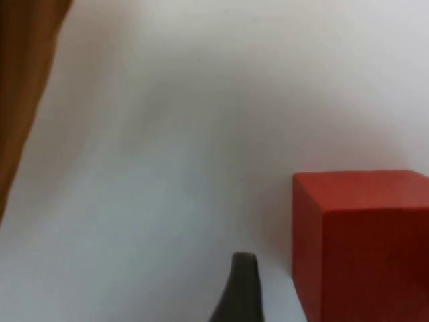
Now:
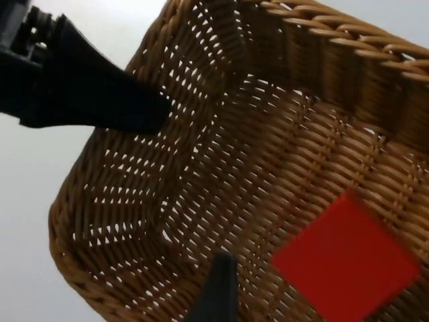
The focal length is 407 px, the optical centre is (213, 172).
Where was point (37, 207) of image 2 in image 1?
out of view
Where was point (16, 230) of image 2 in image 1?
out of view
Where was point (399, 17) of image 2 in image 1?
out of view
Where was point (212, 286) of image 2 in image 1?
on the gripper
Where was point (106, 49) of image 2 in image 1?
out of view
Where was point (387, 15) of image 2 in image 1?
out of view
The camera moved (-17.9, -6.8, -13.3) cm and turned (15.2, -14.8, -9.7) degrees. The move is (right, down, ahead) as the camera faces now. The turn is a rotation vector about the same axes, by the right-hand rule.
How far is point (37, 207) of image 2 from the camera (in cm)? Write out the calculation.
Match in image 1: out of view, so can't triangulate
Estimated depth ~ 41.3 cm
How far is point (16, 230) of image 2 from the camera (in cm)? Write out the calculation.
Match in image 1: out of view, so can't triangulate
Estimated depth ~ 41.8 cm
